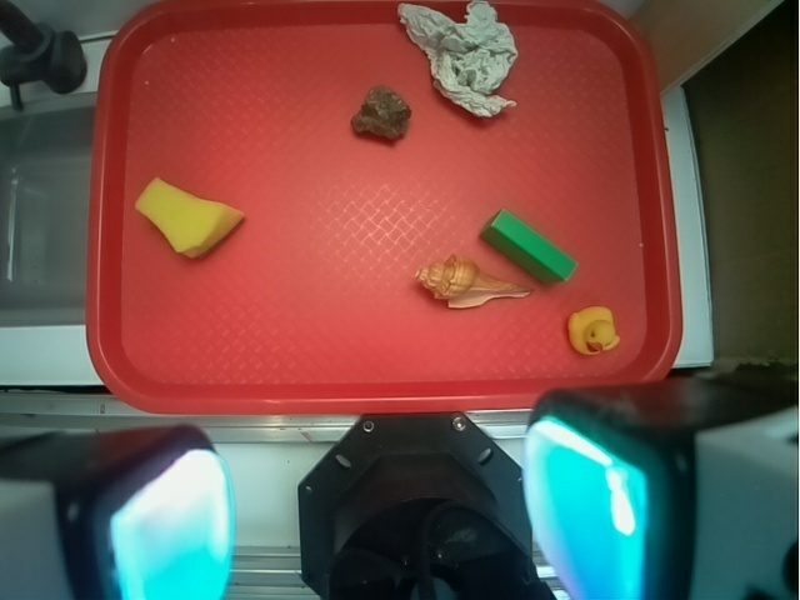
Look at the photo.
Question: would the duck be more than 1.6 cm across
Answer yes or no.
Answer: yes

